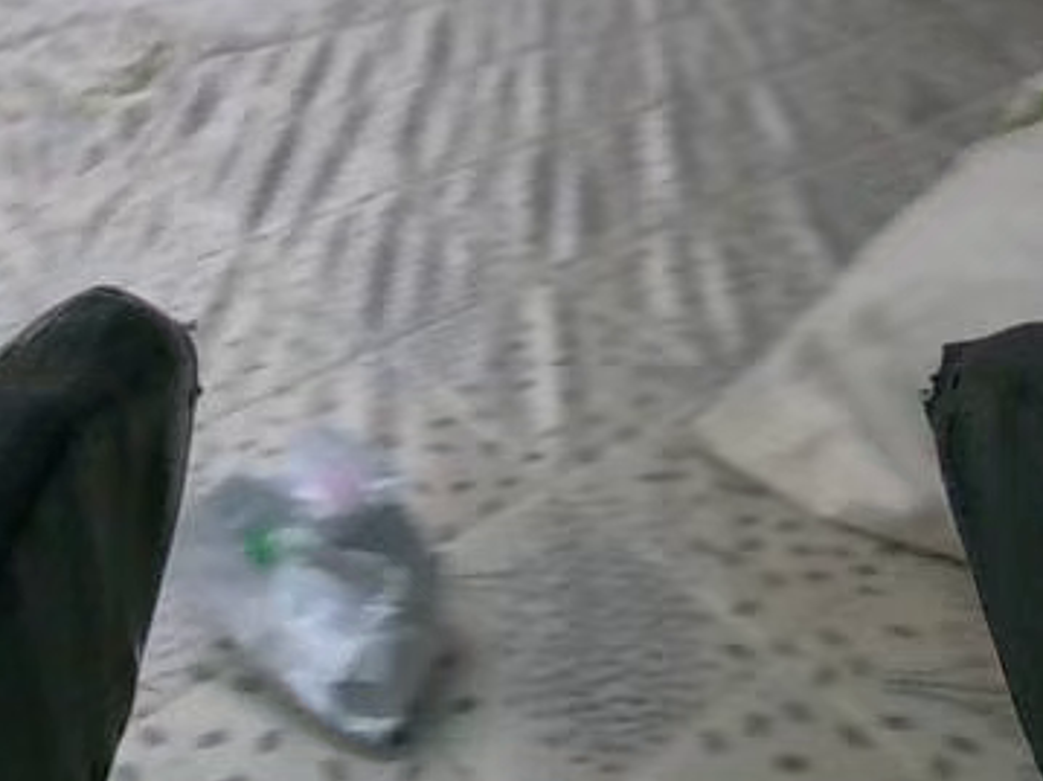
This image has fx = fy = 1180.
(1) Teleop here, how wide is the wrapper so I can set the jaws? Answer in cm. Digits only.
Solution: 8.2
